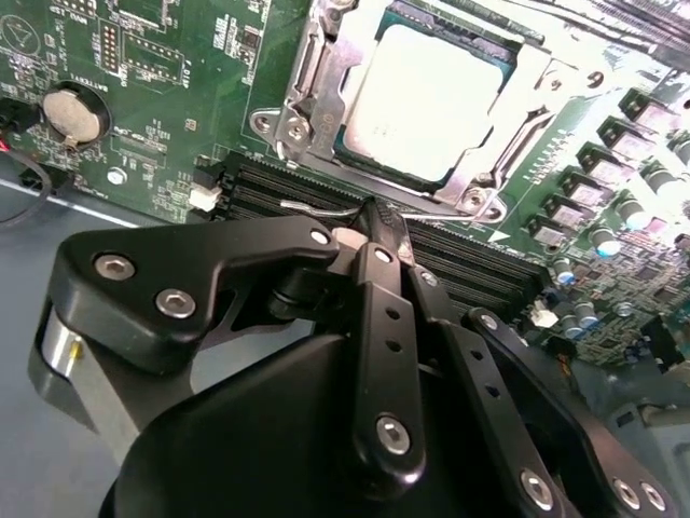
1. Report the depth value at pixel <54, 123>. I need it in m.
0.159 meters
2. Is distance camera to pixel <427, 199> smaller than 0.084 meters? Answer yes or no.
no
3. closer one? pixel <564, 277> / pixel <361, 111>
pixel <361, 111>
4. From this vantage point, how far off is pixel <286, 395> (m)?
0.074 meters
